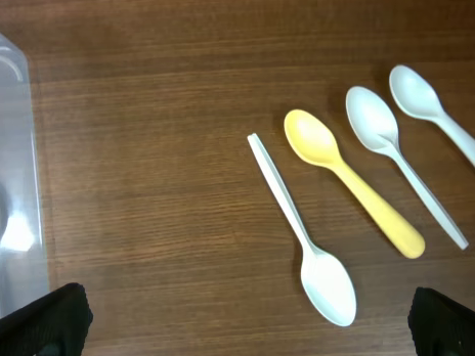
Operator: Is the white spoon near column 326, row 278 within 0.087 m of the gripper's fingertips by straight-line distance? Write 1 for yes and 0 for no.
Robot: 0
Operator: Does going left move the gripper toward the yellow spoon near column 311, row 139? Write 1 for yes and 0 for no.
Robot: 0
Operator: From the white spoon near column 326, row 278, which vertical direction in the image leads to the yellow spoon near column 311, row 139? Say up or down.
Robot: up
